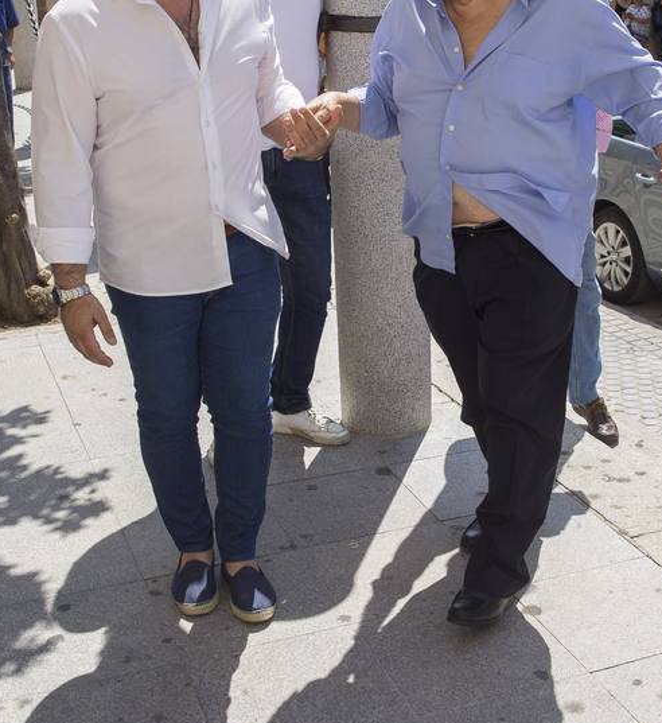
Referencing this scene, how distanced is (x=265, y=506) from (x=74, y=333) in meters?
0.99

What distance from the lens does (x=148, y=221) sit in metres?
3.51

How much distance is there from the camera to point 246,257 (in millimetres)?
3659

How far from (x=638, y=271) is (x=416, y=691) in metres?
5.09

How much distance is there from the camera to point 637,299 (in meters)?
8.20

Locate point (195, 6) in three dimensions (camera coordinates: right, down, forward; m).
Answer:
(-0.35, -0.93, 3.50)

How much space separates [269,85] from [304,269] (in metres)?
1.18

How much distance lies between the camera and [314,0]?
471 centimetres

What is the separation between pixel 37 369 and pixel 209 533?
243 centimetres

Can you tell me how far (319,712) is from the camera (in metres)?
3.42

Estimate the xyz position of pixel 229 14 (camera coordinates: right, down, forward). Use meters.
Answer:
(-0.27, -0.92, 3.53)

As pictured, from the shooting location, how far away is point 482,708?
340 cm

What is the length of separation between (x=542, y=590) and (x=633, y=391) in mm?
2725

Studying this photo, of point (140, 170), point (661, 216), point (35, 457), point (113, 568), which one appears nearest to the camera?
point (140, 170)

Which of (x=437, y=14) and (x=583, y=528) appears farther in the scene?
(x=583, y=528)

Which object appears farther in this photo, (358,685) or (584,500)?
(584,500)

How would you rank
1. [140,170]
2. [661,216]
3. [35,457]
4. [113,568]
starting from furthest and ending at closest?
[661,216] > [35,457] > [113,568] > [140,170]

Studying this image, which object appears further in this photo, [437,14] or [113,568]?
[113,568]

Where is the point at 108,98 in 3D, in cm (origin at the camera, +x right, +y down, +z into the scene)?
(-56, -66, 339)

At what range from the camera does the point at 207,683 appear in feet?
11.7

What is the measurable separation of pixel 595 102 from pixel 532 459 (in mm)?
996

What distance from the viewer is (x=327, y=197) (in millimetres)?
4903

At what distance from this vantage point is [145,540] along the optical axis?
14.5 feet
